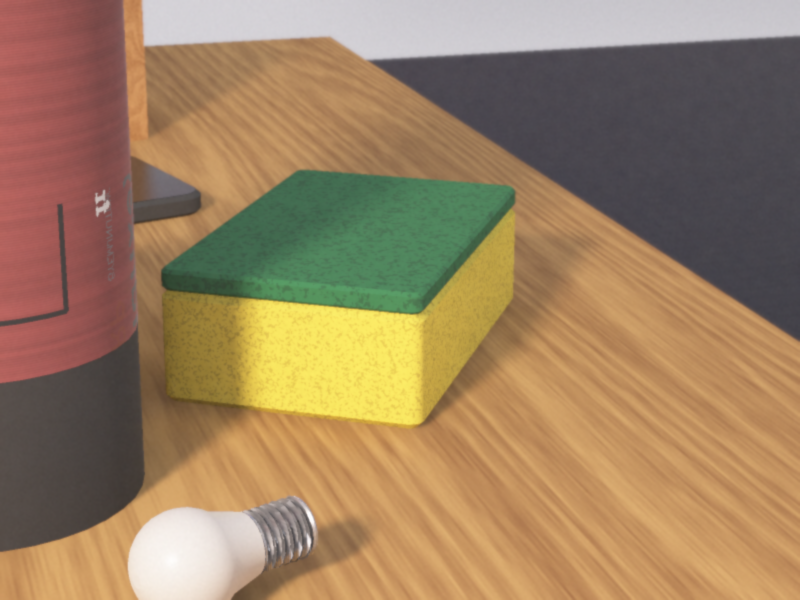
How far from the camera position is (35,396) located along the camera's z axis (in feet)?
1.259

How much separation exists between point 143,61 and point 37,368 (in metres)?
0.387

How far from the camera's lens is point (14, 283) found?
37.4 centimetres

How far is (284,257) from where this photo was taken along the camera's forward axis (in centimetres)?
47.3

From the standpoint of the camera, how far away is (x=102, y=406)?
1.306 ft

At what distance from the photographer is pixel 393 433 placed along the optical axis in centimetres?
45.6

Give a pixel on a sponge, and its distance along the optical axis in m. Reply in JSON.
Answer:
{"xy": [340, 297], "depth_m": 0.450}

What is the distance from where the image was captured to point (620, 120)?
454.9cm

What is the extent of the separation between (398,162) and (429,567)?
14.10 inches

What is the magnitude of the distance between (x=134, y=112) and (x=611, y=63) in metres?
4.620

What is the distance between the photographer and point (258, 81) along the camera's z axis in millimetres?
877

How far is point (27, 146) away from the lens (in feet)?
1.204

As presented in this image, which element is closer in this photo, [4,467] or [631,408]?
[4,467]

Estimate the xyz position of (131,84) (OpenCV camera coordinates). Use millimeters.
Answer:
(-114, -92, 749)

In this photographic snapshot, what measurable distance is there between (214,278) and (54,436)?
0.273 feet

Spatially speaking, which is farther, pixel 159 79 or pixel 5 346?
pixel 159 79

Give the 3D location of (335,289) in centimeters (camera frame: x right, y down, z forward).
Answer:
(-1.6, -0.3, 45.0)

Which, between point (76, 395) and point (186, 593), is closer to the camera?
point (186, 593)
